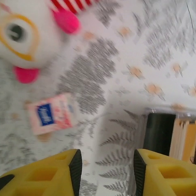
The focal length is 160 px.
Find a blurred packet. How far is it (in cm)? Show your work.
Position in the image: (50, 117)
Opposite edges: (29, 118), (76, 108)
Apparent span = sqrt((76 - 29)^2 + (118 - 108)^2) = 48 px
True span ≈ 7.8 cm
Distance from the camera = focal length * true span / apparent span = 160 * 7.8 / 48 = 26.0 cm
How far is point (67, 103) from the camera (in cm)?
24.0
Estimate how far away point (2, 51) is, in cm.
21.5
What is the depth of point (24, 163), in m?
0.30
